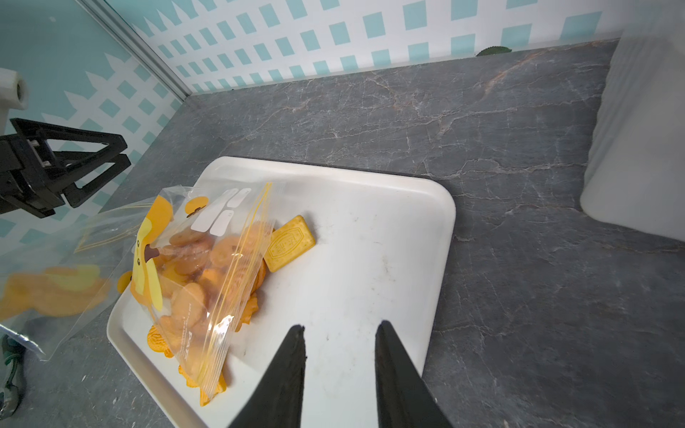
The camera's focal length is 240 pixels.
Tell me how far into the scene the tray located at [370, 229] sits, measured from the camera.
The range from the camera to the tray located at [370, 229] is 243mm.
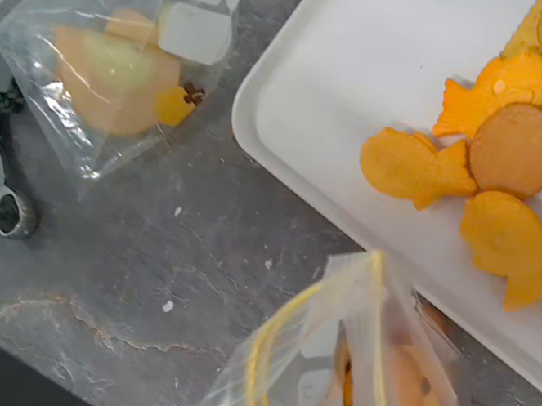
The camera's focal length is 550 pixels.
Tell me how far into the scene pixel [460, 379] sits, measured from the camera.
The range from the camera to pixel [460, 379] is 253mm.
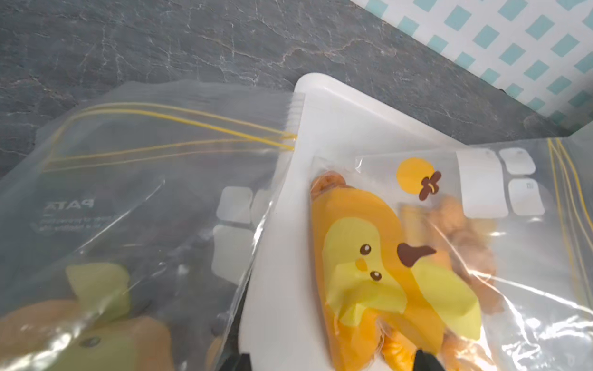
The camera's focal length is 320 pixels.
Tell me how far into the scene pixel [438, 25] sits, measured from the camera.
The range from the camera to pixel [438, 25] is 493mm.
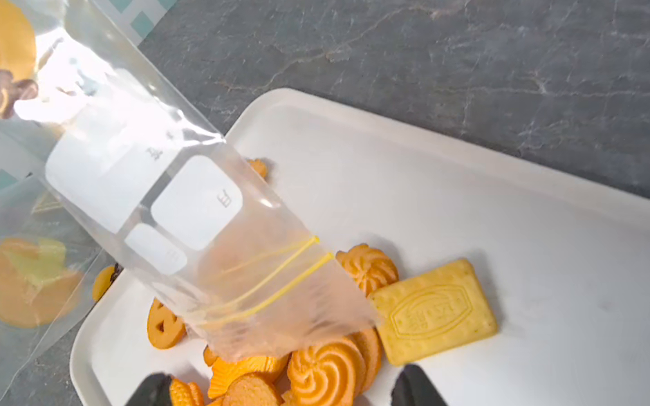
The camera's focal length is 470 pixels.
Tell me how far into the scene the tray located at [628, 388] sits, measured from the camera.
The range from the camera to the tray located at [628, 388] is 222mm.
